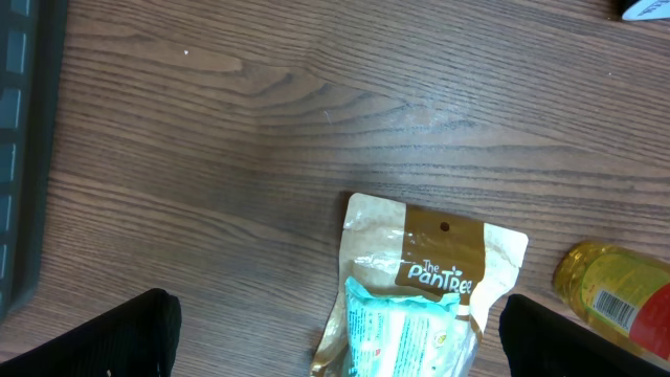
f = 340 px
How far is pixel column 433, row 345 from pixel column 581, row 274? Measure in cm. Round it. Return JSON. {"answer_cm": 13}
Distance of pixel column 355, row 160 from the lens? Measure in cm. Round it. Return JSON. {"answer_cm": 27}
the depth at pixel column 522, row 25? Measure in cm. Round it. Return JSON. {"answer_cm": 25}
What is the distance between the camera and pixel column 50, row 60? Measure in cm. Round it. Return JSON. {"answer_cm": 25}
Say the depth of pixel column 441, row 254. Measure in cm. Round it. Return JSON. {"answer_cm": 25}
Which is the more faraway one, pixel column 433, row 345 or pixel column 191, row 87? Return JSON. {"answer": "pixel column 191, row 87"}
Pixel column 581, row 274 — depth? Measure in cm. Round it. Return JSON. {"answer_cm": 25}
